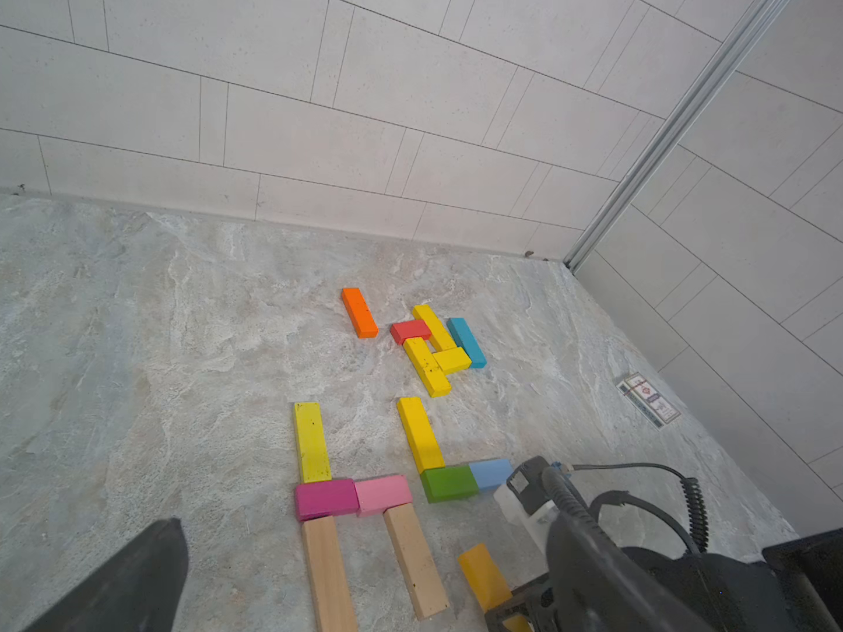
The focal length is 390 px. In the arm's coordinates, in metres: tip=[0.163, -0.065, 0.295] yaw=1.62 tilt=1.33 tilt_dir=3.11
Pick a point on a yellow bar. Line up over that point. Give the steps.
Yellow bar: at (309, 415)
Where the gripper would land: below the picture
Error right in the picture ≈ 0.017 m
Error up in the picture ≈ 0.212 m
Picture right, in the arm's axes = (cos(yaw), sin(yaw)) = (cos(1.62), sin(1.62)) = (-0.049, 0.999)
Picture up, in the arm's axes = (-sin(yaw), cos(yaw)) = (-0.999, -0.049)
Move = error right × picture right + error up × picture up = 0.017 × (-0.049, 0.999) + 0.212 × (-0.999, -0.049) = (-0.213, 0.007) m
Goal = tip + move = (0.163, -0.065) + (-0.213, 0.007) = (-0.050, -0.058) m
Distance to move = √((-0.213)² + 0.007²) = 0.213 m
Lined up already (within 0.02 m)? 0.213 ≥ 0.02, so no
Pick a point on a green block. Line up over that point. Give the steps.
Green block: at (449, 484)
Where the gripper would land: below the picture
Error right in the picture ≈ 0.179 m
Error up in the picture ≈ 0.164 m
Picture right, in the arm's axes = (cos(yaw), sin(yaw)) = (cos(1.62), sin(1.62)) = (-0.049, 0.999)
Picture up, in the arm's axes = (-sin(yaw), cos(yaw)) = (-0.999, -0.049)
Move = error right × picture right + error up × picture up = 0.179 × (-0.049, 0.999) + 0.164 × (-0.999, -0.049) = (-0.173, 0.171) m
Goal = tip + move = (0.163, -0.065) + (-0.173, 0.171) = (-0.010, 0.106) m
Distance to move = √((-0.173)² + 0.171²) = 0.243 m
Lined up already (within 0.02 m)? 0.243 ≥ 0.02, so no
